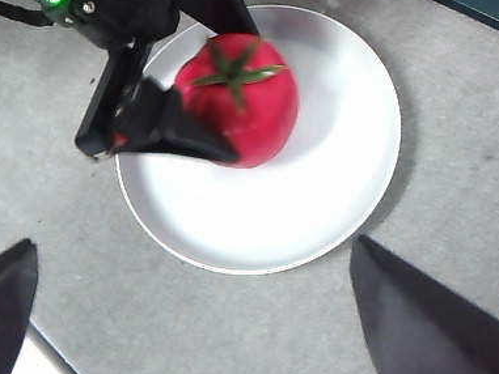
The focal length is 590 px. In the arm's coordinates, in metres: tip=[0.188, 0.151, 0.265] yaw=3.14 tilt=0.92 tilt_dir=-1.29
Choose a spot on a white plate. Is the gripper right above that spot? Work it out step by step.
White plate: pixel (269, 217)
Where the gripper would land: (342, 368)
Offset right in the image: about -0.033 m
Offset up in the image: about 0.086 m
Image right, in the arm's axes = (cos(yaw), sin(yaw)) = (cos(3.14), sin(3.14)) = (-1.000, 0.002)
Image up, in the arm's axes = (-sin(yaw), cos(yaw)) = (-0.002, -1.000)
Move = offset right * image right + offset up * image up = -0.033 * (-1.000, 0.002) + 0.086 * (-0.002, -1.000) = (0.033, -0.086) m
Goal = tip + move = (0.188, 0.151) + (0.033, -0.086) = (0.221, 0.065) m
Length of the move = sqrt(0.033^2 + (-0.086)^2) = 0.092 m
Lined up (within 0.02 m)? 0.092 >= 0.02, so no
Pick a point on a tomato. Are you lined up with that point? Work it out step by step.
Tomato: pixel (237, 86)
Where the gripper would land: (342, 368)
Offset right in the image: about -0.031 m
Offset up in the image: about 0.138 m
Image right, in the arm's axes = (cos(yaw), sin(yaw)) = (cos(3.14), sin(3.14)) = (-1.000, 0.002)
Image up, in the arm's axes = (-sin(yaw), cos(yaw)) = (-0.002, -1.000)
Move = offset right * image right + offset up * image up = -0.031 * (-1.000, 0.002) + 0.138 * (-0.002, -1.000) = (0.031, -0.138) m
Goal = tip + move = (0.188, 0.151) + (0.031, -0.138) = (0.219, 0.013) m
Length of the move = sqrt(0.031^2 + (-0.138)^2) = 0.141 m
Lined up (within 0.02 m)? 0.141 >= 0.02, so no
